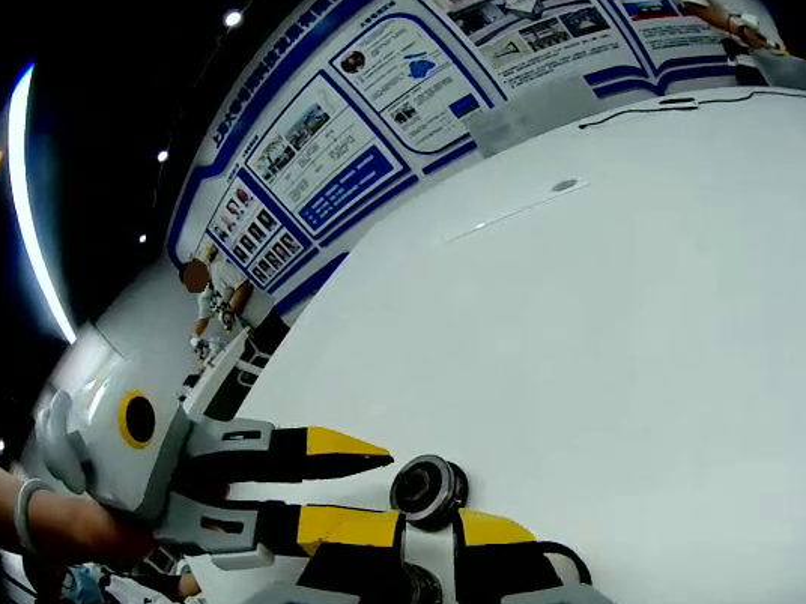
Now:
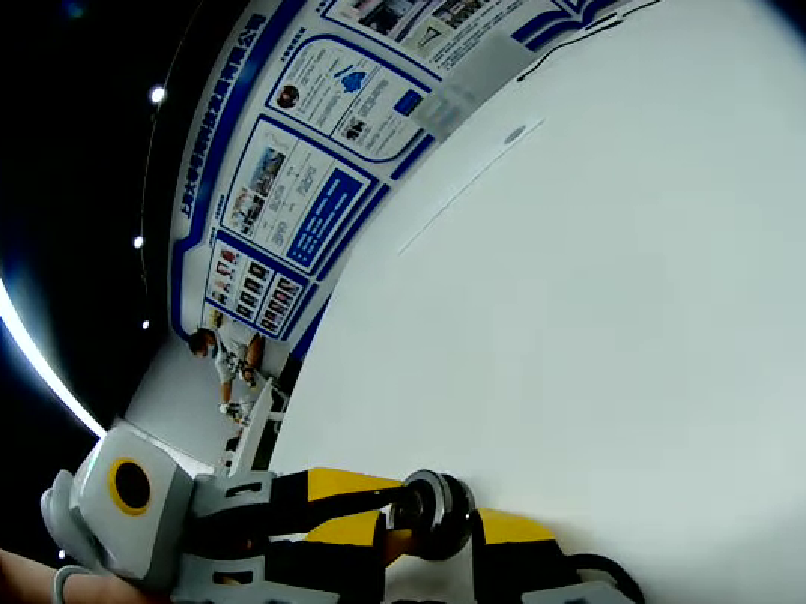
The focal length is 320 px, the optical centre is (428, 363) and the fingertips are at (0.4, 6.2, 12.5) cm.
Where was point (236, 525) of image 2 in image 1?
[229, 467]
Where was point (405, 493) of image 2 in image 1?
[411, 471]
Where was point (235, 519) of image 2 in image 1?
[229, 461]
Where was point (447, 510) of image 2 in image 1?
[450, 492]
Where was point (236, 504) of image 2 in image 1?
[233, 447]
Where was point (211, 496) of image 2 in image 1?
[207, 437]
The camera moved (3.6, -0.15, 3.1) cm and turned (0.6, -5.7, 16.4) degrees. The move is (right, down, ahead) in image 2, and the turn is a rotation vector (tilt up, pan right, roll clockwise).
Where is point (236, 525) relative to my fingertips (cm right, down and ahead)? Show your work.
Same point in image 1: (229, 467)
Lens distortion: too large to triangulate
Depth by eye ≈ 13.4 cm
Right of the camera ≈ -10.4 cm
Down from the camera ≈ 8.8 cm
From the fingertips = (right, down, depth) − fingertips = (-10.4, 8.8, 13.4) − (0.4, 6.2, 12.5) = (-10.8, 2.6, 0.9) cm
Would the fingertips close on that exact spot? no
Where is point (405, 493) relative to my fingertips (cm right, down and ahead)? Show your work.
Same point in image 1: (411, 471)
Lens distortion: small
Without the rotation = (411, 471) rotated by (-0.6, 5.7, -16.4) degrees = (474, 471)
Parallax in x = 474 − 405 = 69 px
Pixels from centre = 474 − 428 = 46 px
Depth = (focal length × move right − pixels from centre × move ahead) ÷ parallax = (320 × 3.6 − 46 × 3.1) ÷ 69 = (1152 − 142.6) ÷ 69 = 1009.4 ÷ 69 = 14.6 cm
Right of the camera ≈ -1.1 cm
Down from the camera ≈ 6.3 cm
From the fingertips = (right, down, depth) − fingertips = (-1.1, 6.3, 14.6) − (0.4, 6.2, 12.5) = (-1.5, 0.1, 2.1) cm
Would the fingertips close on that exact spot? no
